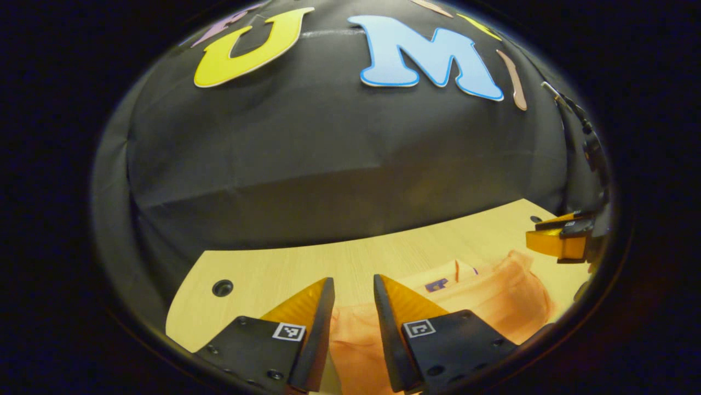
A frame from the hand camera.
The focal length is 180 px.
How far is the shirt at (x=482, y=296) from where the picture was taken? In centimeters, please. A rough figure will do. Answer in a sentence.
From where the picture was taken, the shirt at (x=482, y=296) is about 18 cm away.
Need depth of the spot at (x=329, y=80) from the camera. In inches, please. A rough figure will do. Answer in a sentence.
Measured from the camera, the spot at (x=329, y=80) is 10 in away.
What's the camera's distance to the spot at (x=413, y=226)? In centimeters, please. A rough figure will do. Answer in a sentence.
From where the picture was taken, the spot at (x=413, y=226) is about 40 cm away.
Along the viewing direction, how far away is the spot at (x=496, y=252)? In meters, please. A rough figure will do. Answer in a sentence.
Along the camera's viewing axis, the spot at (x=496, y=252) is 0.27 m out.
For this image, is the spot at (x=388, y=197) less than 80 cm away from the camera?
Yes.
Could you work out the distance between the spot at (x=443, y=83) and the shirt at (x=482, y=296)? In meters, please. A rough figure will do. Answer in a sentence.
Between the spot at (x=443, y=83) and the shirt at (x=482, y=296), the distance is 0.46 m.
